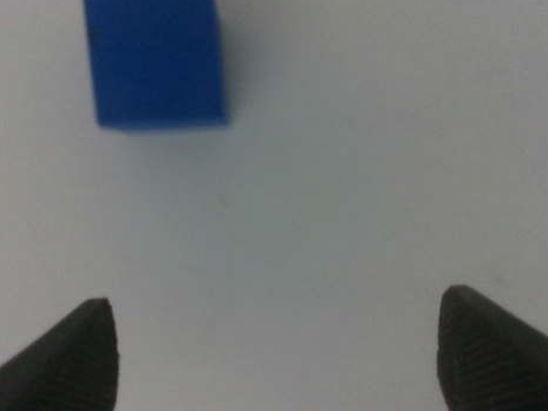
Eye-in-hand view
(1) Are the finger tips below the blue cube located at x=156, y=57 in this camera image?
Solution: Yes.
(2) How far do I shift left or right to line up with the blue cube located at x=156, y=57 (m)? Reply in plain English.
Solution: Measured left/right from the fingertips, the blue cube located at x=156, y=57 sits 0.044m left.
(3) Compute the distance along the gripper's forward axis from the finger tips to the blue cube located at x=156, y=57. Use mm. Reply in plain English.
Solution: The axial distance from the jaws to the blue cube located at x=156, y=57 is 110mm.
